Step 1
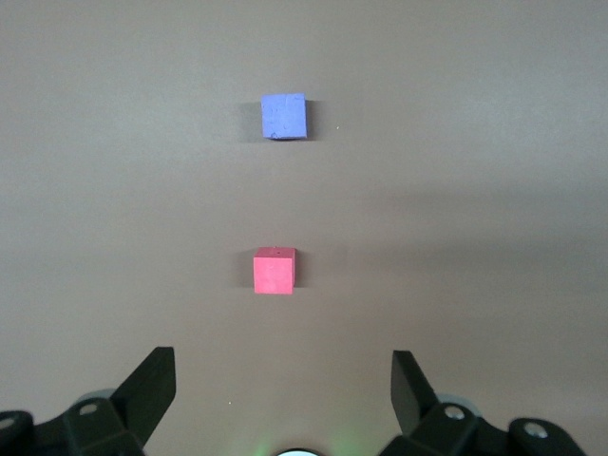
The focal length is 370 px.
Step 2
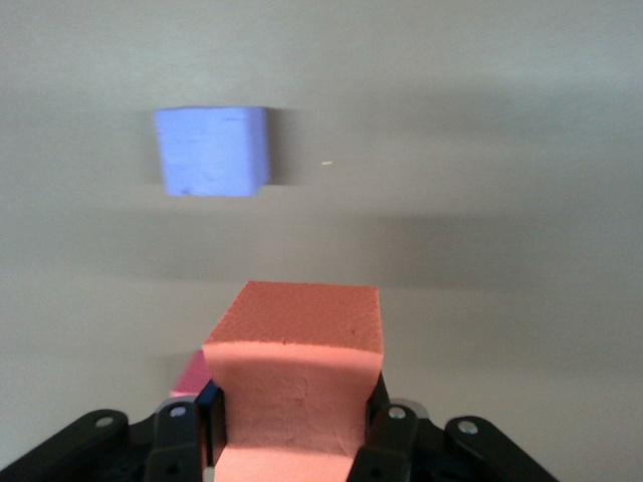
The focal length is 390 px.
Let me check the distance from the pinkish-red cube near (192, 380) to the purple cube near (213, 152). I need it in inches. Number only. 8.4
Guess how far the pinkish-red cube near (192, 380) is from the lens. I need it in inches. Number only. 13.9
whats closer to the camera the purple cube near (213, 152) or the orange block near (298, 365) orange block
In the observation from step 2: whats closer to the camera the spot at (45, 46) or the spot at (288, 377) spot at (288, 377)
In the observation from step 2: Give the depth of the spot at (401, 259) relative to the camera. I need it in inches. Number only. 13.4
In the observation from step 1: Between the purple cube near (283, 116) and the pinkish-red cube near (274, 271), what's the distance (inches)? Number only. 9.0
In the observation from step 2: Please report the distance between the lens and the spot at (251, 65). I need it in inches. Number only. 11.4
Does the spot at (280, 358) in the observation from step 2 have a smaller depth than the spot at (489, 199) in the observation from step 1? yes
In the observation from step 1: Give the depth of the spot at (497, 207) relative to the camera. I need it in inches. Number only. 23.3
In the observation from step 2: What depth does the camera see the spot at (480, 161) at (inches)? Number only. 12.0
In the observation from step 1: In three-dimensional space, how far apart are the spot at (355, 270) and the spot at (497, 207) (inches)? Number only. 9.9
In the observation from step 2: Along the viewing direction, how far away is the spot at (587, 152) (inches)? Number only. 11.7
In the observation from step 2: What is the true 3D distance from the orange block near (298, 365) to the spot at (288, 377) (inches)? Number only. 0.2
